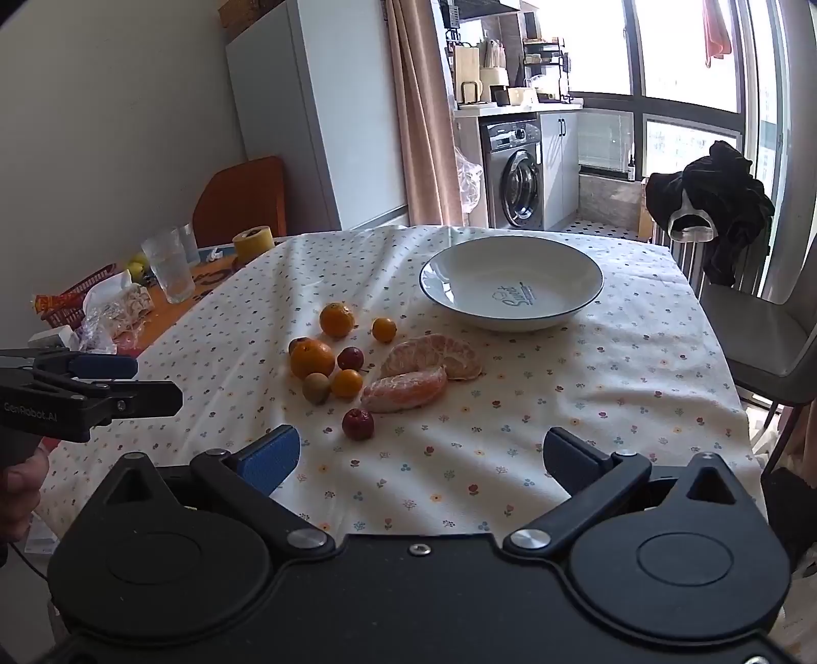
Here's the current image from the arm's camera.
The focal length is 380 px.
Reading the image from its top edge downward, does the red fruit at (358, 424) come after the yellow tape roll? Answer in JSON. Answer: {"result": "yes"}
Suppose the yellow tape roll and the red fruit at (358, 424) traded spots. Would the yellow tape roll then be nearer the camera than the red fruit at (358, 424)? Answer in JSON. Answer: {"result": "yes"}
